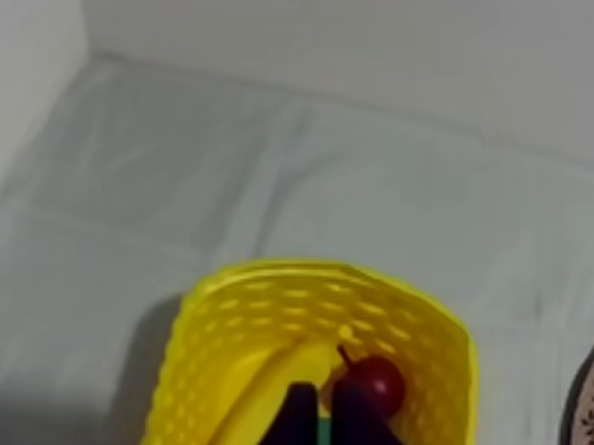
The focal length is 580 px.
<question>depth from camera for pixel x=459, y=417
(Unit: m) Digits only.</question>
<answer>0.351</answer>
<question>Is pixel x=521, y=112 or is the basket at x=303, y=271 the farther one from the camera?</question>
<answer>pixel x=521, y=112</answer>
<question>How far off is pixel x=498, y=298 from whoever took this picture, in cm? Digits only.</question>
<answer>50.3</answer>
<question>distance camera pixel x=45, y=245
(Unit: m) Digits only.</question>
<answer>0.501</answer>
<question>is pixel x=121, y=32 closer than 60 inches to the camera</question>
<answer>Yes</answer>
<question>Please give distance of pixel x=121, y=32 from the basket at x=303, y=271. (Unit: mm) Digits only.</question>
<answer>392</answer>
